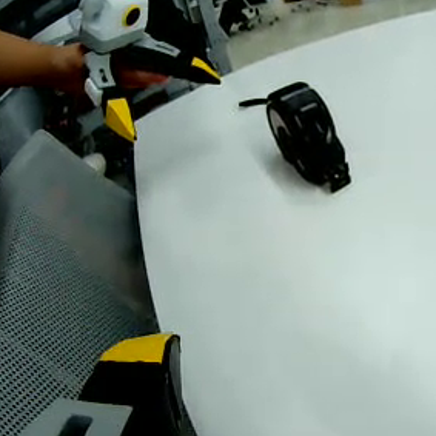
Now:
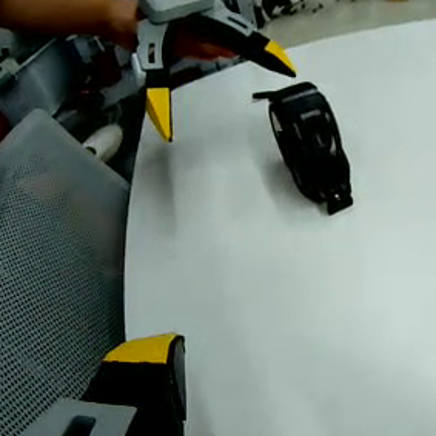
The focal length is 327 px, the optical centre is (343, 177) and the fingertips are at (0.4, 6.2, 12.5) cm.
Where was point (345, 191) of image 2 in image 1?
[343, 171]
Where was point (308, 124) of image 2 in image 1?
[308, 115]
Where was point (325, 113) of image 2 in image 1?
[320, 105]
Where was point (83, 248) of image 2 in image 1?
[100, 258]
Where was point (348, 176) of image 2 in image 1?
[344, 158]
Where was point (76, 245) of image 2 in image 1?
[92, 255]
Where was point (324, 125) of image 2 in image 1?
[321, 115]
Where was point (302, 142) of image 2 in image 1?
[303, 131]
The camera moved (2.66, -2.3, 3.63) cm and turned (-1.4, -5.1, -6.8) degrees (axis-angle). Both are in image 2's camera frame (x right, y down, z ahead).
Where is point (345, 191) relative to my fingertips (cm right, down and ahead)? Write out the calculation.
Match in image 1: (343, 171)
Lens distortion: small
With the camera's turn undone = (343, 171) rotated by (1.4, 5.1, 6.8) degrees = (373, 165)
Parallax in x = 373 - 345 = 28 px
Pixels from centre = 373 - 343 = 30 px
Depth = (focal length × move right - pixels from centre × move ahead) / parallax = (327 × 2.66 - 30 × 3.63) / 28 = (869.82 - 108.9) / 28 = 760.92 / 28 = 27.2 cm
Right of the camera = (x - centre x) × depth / focal length = (345 - 343) × 27.2 / 327 = 0.2 cm
Down from the camera = (y - centre y) × depth / focal length = (191 - 177) × 27.2 / 327 = 1.2 cm
From the fingertips = (right, down, depth) - fingertips = (0.2, 1.2, 27.2) - (0.4, 6.2, 12.5) = (-0.2, -5.0, 14.7) cm
Is that point where the fingertips would close? no
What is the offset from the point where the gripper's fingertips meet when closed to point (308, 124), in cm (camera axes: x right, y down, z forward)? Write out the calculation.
Match in image 1: (308, 115)
Lens distortion: small
With the camera's turn undone = (308, 115) rotated by (1.4, 5.1, 6.8) degrees = (345, 105)
Parallax in x = 345 - 308 = 37 px
Pixels from centre = 345 - 343 = 2 px
Depth = (focal length × move right - pixels from centre × move ahead) / parallax = (327 × 2.66 - 2 × 3.63) / 37 = (869.82 - 7.26) / 37 = 862.56 / 37 = 23.3 cm
Right of the camera = (x - centre x) × depth / focal length = (308 - 343) × 23.3 / 327 = -2.5 cm
Down from the camera = (y - centre y) × depth / focal length = (124 - 177) × 23.3 / 327 = -3.8 cm
From the fingertips = (right, down, depth) - fingertips = (-2.5, -3.8, 23.3) - (0.4, 6.2, 12.5) = (-2.9, -10.0, 10.8) cm
Is that point where the fingertips would close? no
